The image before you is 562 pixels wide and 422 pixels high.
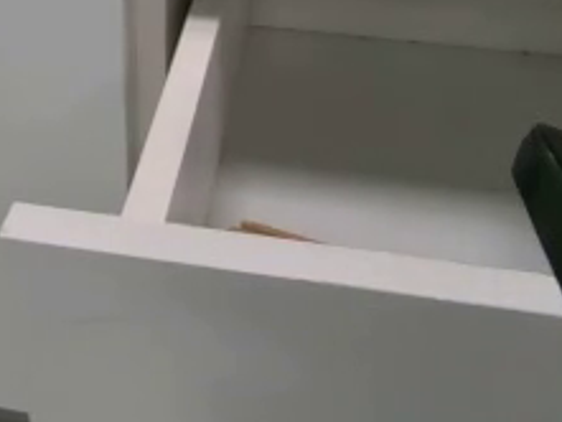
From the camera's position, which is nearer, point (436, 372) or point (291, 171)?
point (436, 372)

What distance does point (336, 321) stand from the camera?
28.0 centimetres

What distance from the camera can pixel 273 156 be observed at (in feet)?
1.886

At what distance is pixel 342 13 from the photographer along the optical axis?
67.2 cm

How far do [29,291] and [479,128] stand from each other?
0.415 meters

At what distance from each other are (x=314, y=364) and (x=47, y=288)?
97 millimetres

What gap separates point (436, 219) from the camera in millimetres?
549

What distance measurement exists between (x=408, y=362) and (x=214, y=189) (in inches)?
10.88

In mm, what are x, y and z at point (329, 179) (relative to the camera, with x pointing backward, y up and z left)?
(-565, 21, -30)

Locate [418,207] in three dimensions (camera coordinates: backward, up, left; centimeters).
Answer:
(-55.7, 0.2, -8.5)

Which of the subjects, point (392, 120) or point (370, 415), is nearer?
point (370, 415)

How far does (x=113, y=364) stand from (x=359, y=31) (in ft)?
1.447

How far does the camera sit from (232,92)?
0.591 m

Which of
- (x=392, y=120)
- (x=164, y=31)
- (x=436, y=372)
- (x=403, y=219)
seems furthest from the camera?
(x=392, y=120)

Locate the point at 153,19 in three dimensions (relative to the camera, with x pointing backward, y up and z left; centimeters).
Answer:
(-44.3, 10.3, 6.9)

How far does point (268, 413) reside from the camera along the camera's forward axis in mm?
316

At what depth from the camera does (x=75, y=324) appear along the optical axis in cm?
29.3

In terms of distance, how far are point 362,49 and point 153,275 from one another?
43.6cm

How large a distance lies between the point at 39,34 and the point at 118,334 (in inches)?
8.62

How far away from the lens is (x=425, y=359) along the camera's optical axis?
0.288 metres

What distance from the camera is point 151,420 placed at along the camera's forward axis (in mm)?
328

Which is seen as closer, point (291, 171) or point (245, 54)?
point (291, 171)

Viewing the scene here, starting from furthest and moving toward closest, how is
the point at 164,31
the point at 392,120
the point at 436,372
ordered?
the point at 392,120
the point at 164,31
the point at 436,372
